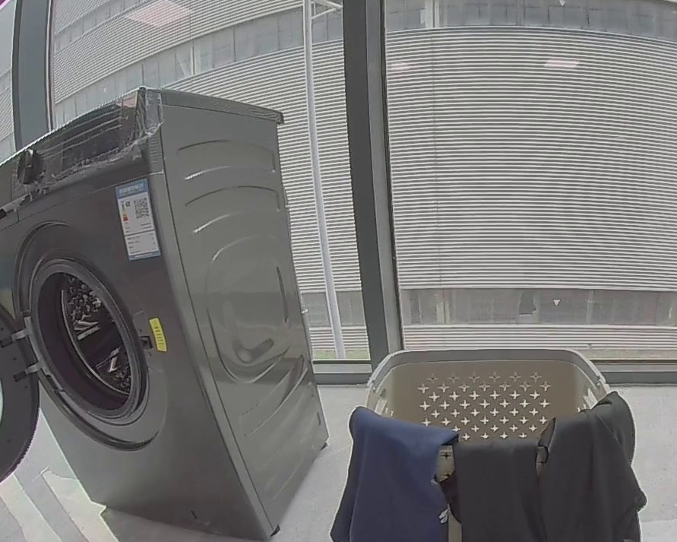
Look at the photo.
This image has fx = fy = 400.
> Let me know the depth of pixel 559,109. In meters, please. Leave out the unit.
1.035
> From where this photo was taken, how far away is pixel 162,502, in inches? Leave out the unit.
31.2
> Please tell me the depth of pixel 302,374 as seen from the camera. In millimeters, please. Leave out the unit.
960
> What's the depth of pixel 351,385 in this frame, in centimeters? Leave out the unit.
136.7
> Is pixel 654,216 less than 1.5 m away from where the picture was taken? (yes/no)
Yes
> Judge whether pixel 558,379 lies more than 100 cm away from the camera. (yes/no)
No
